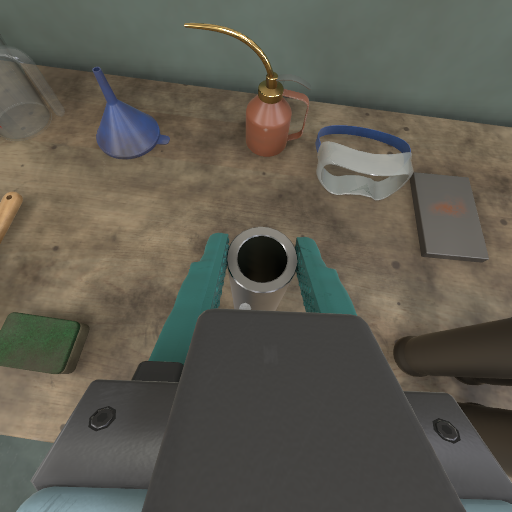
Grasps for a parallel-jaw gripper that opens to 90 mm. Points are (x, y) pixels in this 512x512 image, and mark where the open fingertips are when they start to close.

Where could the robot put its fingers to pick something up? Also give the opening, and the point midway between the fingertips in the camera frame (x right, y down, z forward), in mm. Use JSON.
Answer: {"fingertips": [[95, 93], [118, 87]], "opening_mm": 36, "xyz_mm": [-235, -262, 434]}

